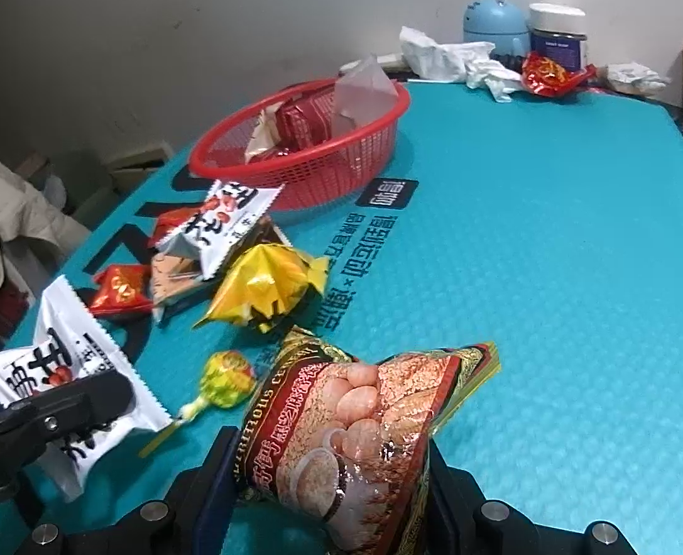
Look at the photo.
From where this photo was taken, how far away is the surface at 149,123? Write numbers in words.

eighty-six centimetres

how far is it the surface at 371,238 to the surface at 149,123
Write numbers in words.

eighty-eight centimetres

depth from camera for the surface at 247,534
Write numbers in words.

thirteen centimetres

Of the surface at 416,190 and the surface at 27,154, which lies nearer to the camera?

the surface at 416,190

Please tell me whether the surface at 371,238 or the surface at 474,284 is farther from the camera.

the surface at 371,238

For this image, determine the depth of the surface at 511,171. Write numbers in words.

twenty-six centimetres

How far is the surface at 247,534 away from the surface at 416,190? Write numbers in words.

twenty-four centimetres

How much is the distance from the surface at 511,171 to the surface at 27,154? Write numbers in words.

one hundred ninety-seven centimetres

